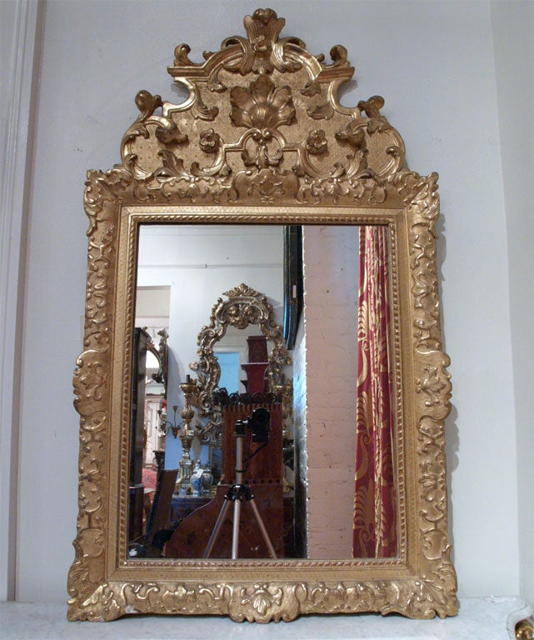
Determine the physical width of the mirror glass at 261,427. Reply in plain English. The mirror glass at 261,427 is approximately 0.65m in width.
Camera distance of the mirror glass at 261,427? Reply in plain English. In camera coordinates, the mirror glass at 261,427 has a depth of 2.15m.
